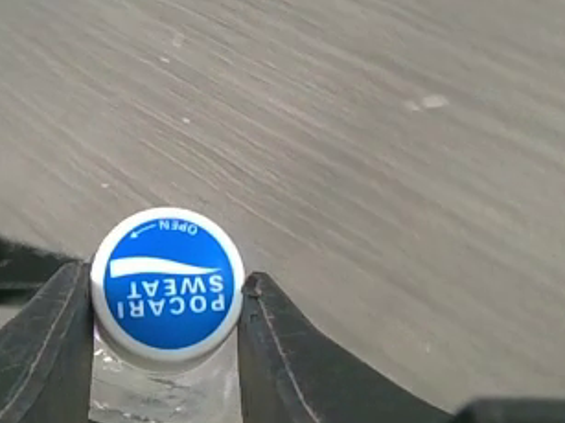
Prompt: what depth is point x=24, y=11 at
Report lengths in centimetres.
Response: about 57.6 cm

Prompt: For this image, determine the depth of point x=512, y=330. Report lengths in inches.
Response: about 15.5 in

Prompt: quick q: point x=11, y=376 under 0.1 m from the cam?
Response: yes

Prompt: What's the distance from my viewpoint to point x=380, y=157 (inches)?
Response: about 17.5 in

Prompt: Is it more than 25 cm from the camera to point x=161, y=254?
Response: no

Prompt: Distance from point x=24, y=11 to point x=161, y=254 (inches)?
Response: about 20.2 in

